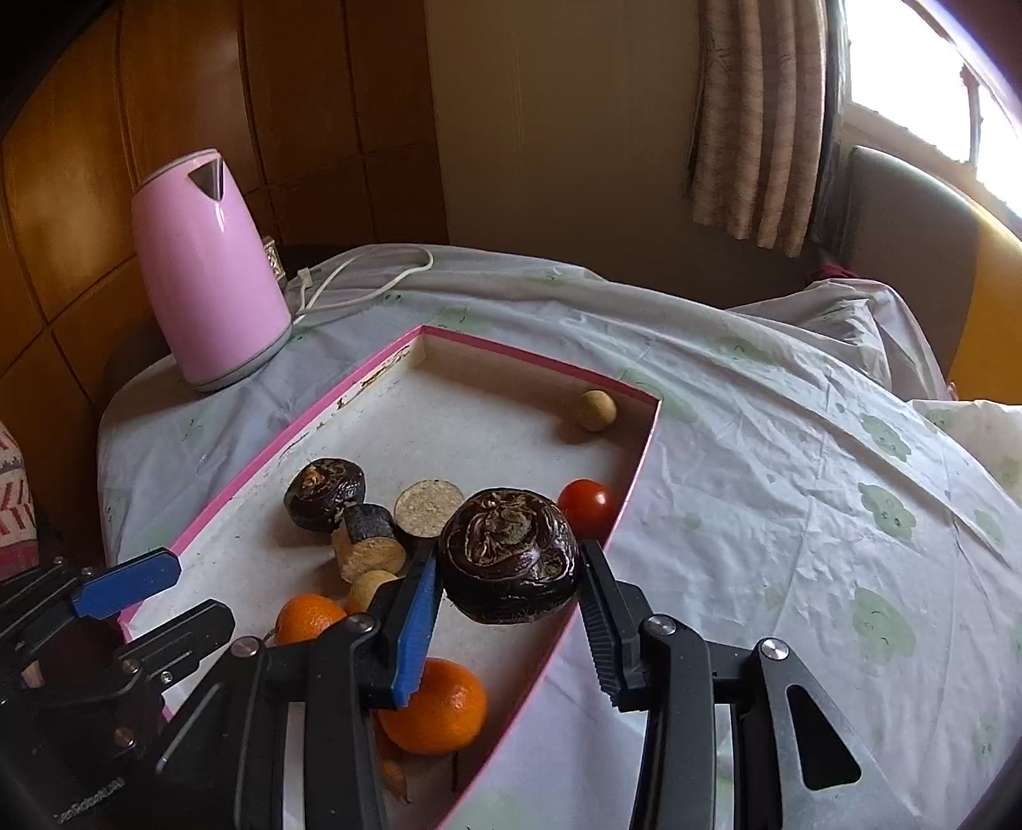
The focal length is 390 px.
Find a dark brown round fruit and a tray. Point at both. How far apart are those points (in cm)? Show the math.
Dark brown round fruit: pixel (509, 560), depth ≈ 10.3 cm
Tray: pixel (466, 410), depth ≈ 25.9 cm
Offset in the image plane ≈ 6.1 cm
Depth offset = 25.9 - 10.3 = 15.6 cm
Total distance = √(offset in the image plane² + depth offset²) = √(6.1² + 15.6²) = 16.8 cm
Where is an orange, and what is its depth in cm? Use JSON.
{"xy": [441, 719], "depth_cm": 10.7}
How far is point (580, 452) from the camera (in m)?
0.232
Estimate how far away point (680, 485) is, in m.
0.217
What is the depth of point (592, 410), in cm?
23.3
